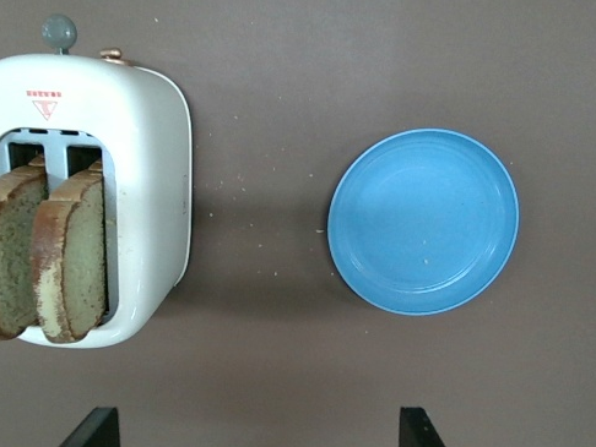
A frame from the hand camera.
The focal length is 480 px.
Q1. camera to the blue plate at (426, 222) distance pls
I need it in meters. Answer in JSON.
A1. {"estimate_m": 0.513}

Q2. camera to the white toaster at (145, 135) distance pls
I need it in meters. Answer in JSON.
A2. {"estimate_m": 0.343}

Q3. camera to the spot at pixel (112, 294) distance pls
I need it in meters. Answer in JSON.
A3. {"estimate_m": 0.360}

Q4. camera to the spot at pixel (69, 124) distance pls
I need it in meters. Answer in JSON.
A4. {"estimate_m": 0.329}

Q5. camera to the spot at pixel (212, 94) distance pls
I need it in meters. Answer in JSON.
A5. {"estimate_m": 0.482}

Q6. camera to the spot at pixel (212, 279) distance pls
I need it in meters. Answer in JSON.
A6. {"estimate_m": 0.527}

